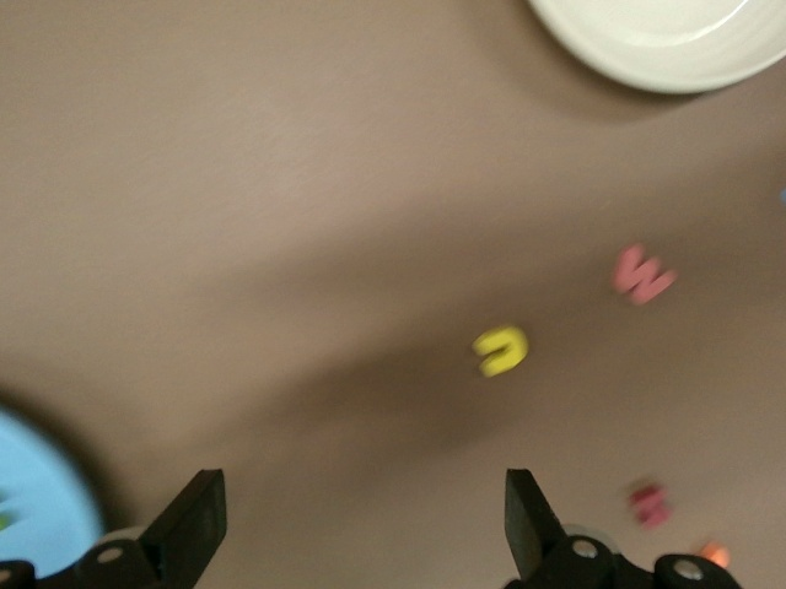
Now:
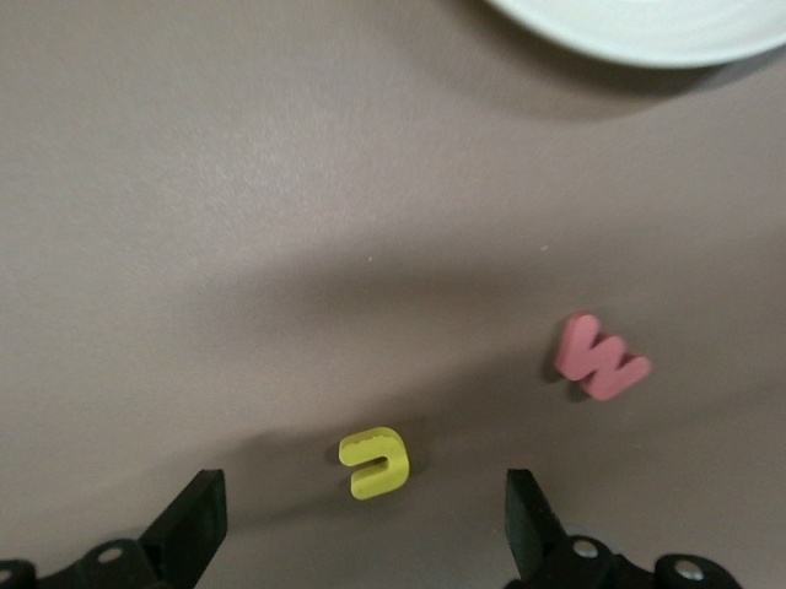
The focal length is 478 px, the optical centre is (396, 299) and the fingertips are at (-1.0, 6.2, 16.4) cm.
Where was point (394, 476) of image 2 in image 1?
[512, 359]
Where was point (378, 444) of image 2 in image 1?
[501, 338]
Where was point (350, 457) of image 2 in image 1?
[484, 348]
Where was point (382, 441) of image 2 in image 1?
[504, 335]
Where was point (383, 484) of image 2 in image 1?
[504, 364]
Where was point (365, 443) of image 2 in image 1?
[493, 338]
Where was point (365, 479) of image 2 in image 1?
[492, 362]
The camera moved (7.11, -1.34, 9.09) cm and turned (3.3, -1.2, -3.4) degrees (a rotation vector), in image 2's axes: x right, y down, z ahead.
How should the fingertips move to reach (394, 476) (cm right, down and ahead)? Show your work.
Same point in image 1: (512, 359)
Lens distortion: small
Without the rotation = (512, 359) rotated by (-3.3, 1.2, 3.4) degrees = (519, 395)
Disparity in x = 519 - 394 = 125 px
Pixels from centre = 519 - 396 = 123 px
Depth = (focal length * move right - pixels from centre * move ahead) / disparity = (478 * 7.11 - 123 * 9.09) / 125 = (3398.58 - 1118.07) / 125 = 2280.51 / 125 = 18.2 cm
Right of the camera = (x - centre x) * depth / focal length = (394 - 396) * 18.2 / 478 = -0.1 cm
Down from the camera = (y - centre y) * depth / focal length = (476 - 299) * 18.2 / 478 = 6.7 cm
Offset = (right, down, depth) - fingertips = (-0.1, 6.7, 18.2) - (-1.0, 6.2, 16.4) = (0.9, 0.5, 1.8) cm
Between the fingers? no
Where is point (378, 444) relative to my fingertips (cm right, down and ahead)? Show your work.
Same point in image 1: (501, 338)
Lens distortion: small
Without the rotation = (501, 338) rotated by (-3.3, 1.2, 3.4) degrees = (509, 373)
Disparity in x = 509 - 378 = 131 px
Pixels from centre = 509 - 396 = 113 px
Depth = (focal length * move right - pixels from centre * move ahead) / disparity = (478 * 7.11 - 113 * 9.09) / 131 = (3398.58 - 1027.17) / 131 = 2371.41 / 131 = 18.1 cm
Right of the camera = (x - centre x) * depth / focal length = (378 - 396) * 18.1 / 478 = -0.7 cm
Down from the camera = (y - centre y) * depth / focal length = (444 - 299) * 18.1 / 478 = 5.5 cm
Offset = (right, down, depth) - fingertips = (-0.7, 5.5, 18.1) - (-1.0, 6.2, 16.4) = (0.3, -0.7, 1.7) cm
Between the fingers? no
